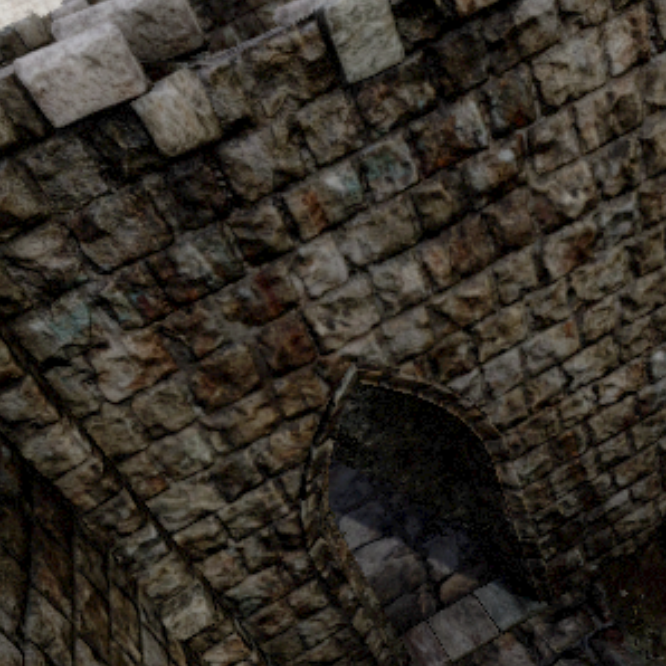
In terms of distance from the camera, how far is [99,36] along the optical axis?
4425 mm

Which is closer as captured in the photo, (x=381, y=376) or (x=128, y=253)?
(x=128, y=253)

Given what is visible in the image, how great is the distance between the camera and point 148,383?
211 inches

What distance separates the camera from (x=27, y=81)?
4442 millimetres

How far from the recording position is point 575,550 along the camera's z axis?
7.64 meters

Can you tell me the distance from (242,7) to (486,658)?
37.4ft

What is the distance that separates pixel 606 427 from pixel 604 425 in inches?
1.9

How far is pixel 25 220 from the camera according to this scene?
4.79m

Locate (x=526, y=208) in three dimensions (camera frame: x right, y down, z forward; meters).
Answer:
(1.53, -0.94, 5.60)

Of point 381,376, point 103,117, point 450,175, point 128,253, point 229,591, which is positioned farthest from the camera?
point 229,591

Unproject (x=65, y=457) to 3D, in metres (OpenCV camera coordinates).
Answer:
(-1.80, 0.88, 5.10)

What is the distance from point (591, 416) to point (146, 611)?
4.42 metres

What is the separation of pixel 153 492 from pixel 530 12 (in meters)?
4.43

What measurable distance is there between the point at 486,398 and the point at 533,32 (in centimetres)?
290

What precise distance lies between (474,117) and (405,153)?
57cm

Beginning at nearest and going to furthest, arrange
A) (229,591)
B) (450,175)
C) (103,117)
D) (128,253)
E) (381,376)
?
(103,117)
(128,253)
(450,175)
(381,376)
(229,591)

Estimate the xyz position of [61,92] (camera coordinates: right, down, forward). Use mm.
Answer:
(-1476, -1299, 4492)

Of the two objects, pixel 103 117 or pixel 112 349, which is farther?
pixel 112 349

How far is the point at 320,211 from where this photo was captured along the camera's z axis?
5212mm

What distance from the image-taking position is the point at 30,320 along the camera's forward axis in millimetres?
5010

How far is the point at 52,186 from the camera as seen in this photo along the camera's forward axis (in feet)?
15.6

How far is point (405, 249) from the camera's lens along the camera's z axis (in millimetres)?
5482

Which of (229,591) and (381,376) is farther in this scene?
(229,591)
